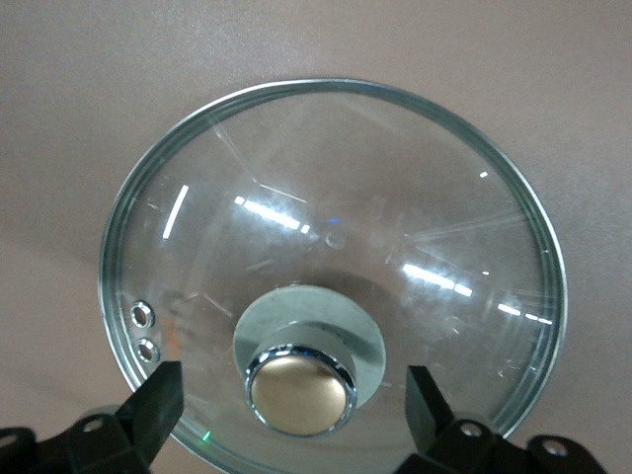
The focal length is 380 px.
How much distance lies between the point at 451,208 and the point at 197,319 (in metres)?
0.147

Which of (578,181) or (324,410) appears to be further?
(578,181)

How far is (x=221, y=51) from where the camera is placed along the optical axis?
0.172 metres

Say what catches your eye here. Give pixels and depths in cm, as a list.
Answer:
- tan knob (301, 390): 14.8 cm
- lid (336, 218): 18.8 cm

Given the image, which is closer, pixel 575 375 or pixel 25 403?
pixel 575 375

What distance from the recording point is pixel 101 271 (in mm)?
207

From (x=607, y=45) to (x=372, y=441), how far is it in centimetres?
22.7

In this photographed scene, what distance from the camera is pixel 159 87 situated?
0.179m

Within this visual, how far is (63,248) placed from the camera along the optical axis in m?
0.211

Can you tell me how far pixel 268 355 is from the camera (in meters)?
0.148

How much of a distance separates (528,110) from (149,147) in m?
0.177

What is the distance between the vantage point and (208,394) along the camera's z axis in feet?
0.745

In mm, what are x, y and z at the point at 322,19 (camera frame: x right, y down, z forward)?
(1, -96, 164)

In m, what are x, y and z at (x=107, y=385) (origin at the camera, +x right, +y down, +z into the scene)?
(-0.132, 0.090, 0.236)

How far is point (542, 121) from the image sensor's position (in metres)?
0.165

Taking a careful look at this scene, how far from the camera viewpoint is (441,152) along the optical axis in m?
0.174

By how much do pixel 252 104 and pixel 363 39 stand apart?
57mm

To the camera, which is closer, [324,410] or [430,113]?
[324,410]
